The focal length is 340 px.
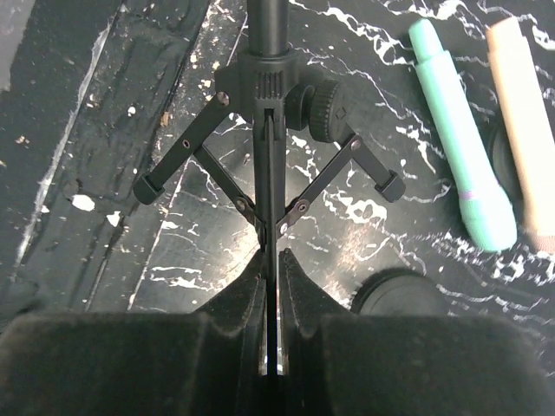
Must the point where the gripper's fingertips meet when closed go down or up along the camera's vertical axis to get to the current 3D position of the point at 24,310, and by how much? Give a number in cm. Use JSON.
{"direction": "down", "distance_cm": 6.7}

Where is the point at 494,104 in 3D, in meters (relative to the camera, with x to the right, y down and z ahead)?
(0.232, -0.115, 0.360)

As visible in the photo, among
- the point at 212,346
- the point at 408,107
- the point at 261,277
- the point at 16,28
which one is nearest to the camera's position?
the point at 212,346

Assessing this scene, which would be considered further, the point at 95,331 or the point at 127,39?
the point at 127,39

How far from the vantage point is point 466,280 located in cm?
37.9

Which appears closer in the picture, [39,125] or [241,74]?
[241,74]

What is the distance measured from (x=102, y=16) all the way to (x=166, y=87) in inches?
2.88

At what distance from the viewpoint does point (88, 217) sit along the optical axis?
0.30 m

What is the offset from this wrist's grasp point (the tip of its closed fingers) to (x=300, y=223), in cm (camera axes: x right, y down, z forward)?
(2.4, -0.8, 18.5)

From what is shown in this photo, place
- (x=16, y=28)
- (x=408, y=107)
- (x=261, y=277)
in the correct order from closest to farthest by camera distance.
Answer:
(x=261, y=277) < (x=16, y=28) < (x=408, y=107)

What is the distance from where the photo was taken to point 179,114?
0.31m

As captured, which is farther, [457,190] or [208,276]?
[457,190]

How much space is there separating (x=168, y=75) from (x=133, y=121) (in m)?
0.05

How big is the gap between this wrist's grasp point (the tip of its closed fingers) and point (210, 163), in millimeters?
59

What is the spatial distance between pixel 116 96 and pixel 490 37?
0.34 m

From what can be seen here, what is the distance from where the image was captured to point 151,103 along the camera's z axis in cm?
29.9

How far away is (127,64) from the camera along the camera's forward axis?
0.949ft

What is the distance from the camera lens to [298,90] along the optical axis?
0.407ft

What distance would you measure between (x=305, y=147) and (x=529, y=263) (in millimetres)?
302

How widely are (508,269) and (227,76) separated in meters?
0.40

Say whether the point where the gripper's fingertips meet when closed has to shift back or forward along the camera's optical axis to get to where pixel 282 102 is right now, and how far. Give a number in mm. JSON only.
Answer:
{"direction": "back", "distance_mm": 30}

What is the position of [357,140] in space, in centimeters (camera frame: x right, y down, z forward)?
(3.8, -3.4, 16.2)

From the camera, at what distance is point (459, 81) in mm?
319

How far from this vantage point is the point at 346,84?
1.070 ft

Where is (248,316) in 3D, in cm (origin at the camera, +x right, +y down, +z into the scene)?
(-0.7, 2.3, 7.6)

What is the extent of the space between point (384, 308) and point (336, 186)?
13.2 centimetres

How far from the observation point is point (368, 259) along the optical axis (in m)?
0.35
